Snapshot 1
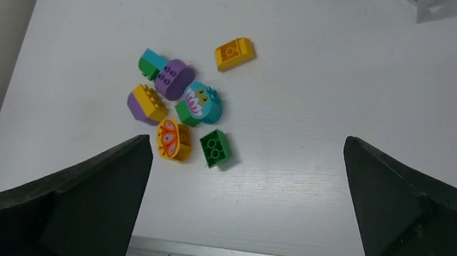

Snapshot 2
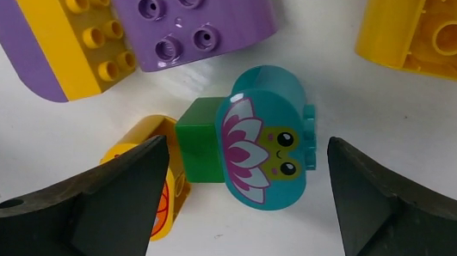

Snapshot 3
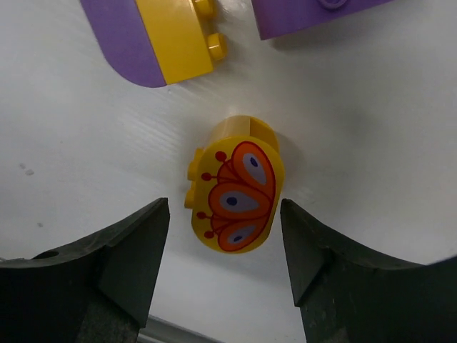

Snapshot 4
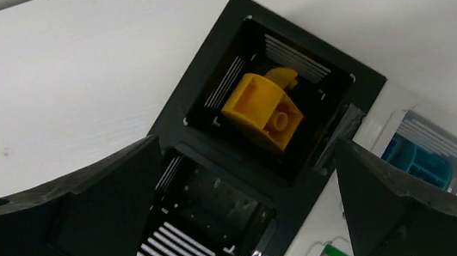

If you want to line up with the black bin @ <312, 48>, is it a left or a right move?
Right.
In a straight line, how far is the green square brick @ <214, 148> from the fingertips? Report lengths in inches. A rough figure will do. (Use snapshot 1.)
About 13 inches.
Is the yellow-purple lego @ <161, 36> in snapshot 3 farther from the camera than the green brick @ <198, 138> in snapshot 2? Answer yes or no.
No.
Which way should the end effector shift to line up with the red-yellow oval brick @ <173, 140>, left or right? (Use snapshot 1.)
Left.
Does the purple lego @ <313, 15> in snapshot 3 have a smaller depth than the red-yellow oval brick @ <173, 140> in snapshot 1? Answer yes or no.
Yes.
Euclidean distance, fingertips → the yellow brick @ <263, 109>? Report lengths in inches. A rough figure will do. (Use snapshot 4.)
About 3 inches.
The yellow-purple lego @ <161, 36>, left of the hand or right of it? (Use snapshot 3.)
Left.
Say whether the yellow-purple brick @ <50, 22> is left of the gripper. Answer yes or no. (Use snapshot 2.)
Yes.
